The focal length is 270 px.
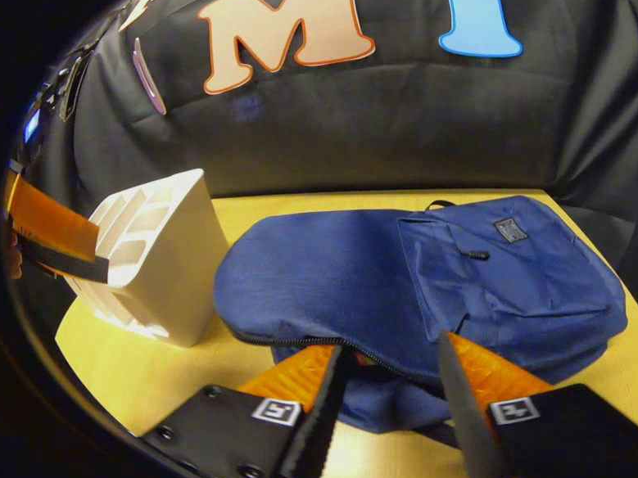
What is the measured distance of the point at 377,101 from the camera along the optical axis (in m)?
0.423

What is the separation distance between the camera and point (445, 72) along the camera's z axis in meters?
0.344

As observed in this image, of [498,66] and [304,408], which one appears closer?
[304,408]

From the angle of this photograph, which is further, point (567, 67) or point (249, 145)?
point (249, 145)

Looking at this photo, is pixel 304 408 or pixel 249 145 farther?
pixel 249 145

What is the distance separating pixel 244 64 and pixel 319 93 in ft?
0.616

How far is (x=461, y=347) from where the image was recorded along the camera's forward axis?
104mm

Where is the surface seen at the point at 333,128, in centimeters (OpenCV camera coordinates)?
(1.8, -24.8, 48.8)

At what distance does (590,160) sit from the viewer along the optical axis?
0.317m

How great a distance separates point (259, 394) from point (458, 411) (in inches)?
3.04

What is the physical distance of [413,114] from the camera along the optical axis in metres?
0.420

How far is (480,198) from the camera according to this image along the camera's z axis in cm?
46.5

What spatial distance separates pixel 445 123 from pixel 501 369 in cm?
48.5

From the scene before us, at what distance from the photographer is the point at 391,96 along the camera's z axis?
1.344 feet

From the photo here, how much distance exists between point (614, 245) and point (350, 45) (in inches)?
33.96

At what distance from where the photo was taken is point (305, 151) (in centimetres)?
54.1

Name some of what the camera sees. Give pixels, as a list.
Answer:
- schoolbag (511, 286)

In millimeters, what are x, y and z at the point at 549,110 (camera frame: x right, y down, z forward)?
(426, -293, 304)
